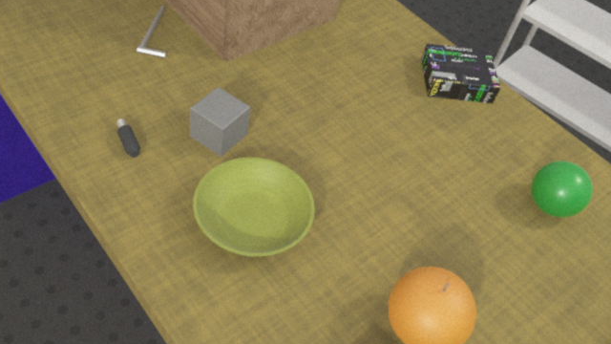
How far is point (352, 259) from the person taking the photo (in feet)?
1.91

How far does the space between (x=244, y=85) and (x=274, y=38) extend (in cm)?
8.7

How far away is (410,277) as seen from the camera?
0.51 meters

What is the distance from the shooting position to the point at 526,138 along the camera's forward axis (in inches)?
28.30

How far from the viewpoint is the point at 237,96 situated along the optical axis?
0.70 meters

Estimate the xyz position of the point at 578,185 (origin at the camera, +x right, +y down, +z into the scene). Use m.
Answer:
(0.262, 0.013, 0.608)

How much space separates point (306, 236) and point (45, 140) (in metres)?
0.28

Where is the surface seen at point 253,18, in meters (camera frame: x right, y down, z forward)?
(-0.060, -0.176, 0.707)

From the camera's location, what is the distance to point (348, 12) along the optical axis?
825 mm

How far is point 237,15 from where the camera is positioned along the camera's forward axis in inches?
27.01

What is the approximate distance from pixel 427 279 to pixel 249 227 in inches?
6.76

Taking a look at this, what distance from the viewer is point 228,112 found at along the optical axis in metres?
0.62

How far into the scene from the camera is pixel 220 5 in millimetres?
680

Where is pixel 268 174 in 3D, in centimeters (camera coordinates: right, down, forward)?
(-3.6, 0.2, 61.0)

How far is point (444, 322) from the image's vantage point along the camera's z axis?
48.7 centimetres
